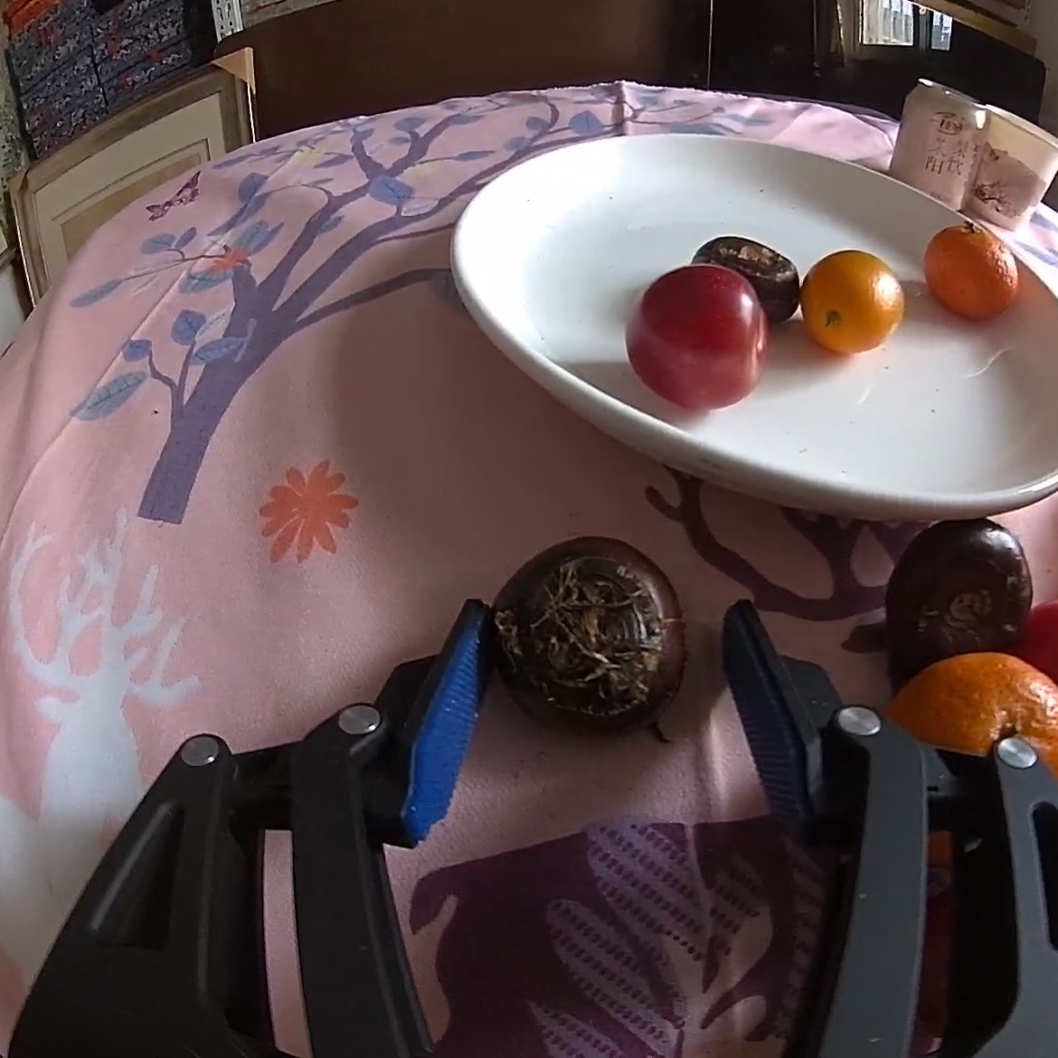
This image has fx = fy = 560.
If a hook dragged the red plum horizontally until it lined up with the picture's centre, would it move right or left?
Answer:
left
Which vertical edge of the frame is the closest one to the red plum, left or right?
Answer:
right
